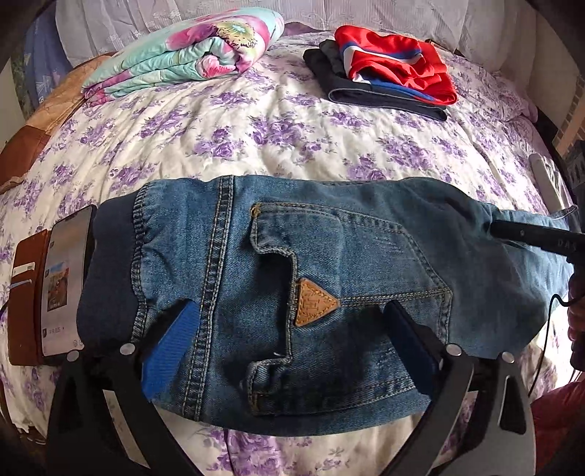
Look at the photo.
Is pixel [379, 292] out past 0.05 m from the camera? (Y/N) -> Y
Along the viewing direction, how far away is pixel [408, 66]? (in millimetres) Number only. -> 245
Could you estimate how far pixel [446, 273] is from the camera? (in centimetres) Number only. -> 12.7
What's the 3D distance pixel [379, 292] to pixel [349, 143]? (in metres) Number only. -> 0.179
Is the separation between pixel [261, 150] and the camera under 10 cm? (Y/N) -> N
